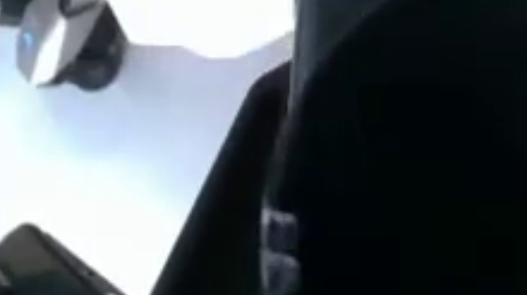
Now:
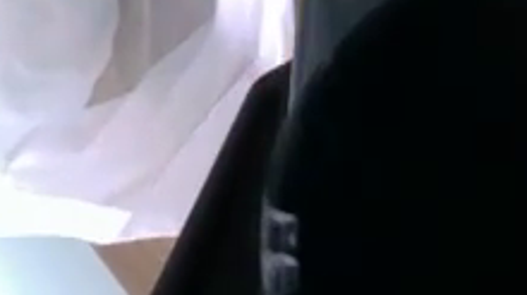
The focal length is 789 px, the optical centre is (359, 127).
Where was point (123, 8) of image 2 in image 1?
out of view
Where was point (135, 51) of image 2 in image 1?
out of view
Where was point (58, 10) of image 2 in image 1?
out of view
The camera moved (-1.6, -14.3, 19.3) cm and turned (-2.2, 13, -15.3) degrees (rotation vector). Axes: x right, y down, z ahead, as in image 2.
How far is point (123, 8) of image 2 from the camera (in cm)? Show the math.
In image 1: out of view, so can't triangulate
Depth by eye ≈ 33.9 cm
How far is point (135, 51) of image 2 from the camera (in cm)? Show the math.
In image 1: out of view, so can't triangulate
Depth by eye ≈ 32.6 cm
